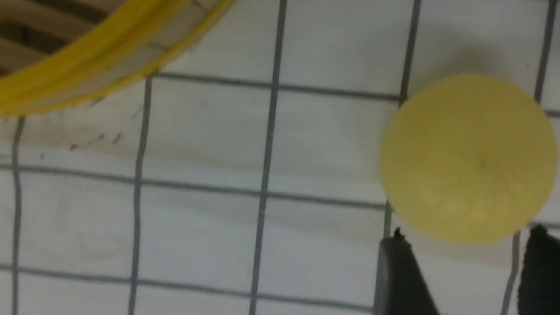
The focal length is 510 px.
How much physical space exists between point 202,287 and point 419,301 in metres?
0.135

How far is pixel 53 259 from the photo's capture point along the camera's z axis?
8.27 inches

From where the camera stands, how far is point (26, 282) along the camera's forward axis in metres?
0.212

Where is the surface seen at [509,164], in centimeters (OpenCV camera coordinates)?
(7.2, 0.2, 16.2)

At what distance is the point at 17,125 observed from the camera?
0.204 m

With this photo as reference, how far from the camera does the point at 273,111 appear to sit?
197 mm

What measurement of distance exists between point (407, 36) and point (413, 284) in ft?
0.401

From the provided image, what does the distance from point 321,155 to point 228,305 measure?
73 millimetres

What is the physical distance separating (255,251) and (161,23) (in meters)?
0.104

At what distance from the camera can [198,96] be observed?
19.8 cm

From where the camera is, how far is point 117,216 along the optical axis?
206 millimetres

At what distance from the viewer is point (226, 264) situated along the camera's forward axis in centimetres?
20.6

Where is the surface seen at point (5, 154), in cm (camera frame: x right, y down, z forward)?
(-11.3, -0.1, 20.6)

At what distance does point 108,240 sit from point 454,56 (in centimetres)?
15.4

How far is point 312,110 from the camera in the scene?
19.6cm

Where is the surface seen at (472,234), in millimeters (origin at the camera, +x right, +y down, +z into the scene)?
(63, 25, 170)

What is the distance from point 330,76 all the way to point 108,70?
8.5 centimetres

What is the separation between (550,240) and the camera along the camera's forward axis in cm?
10.4
